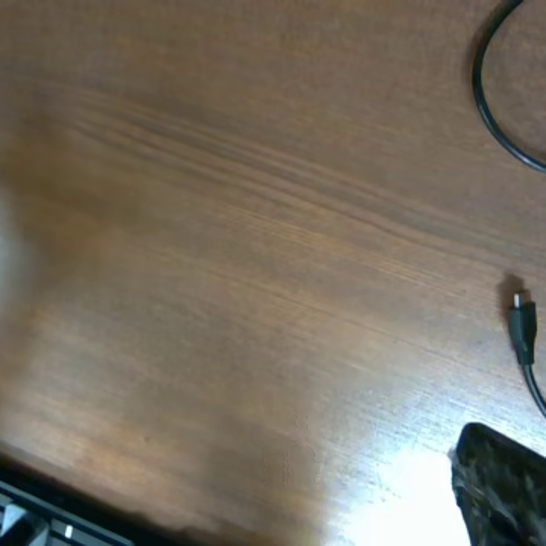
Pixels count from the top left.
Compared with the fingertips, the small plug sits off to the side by twenty-one centimetres right.
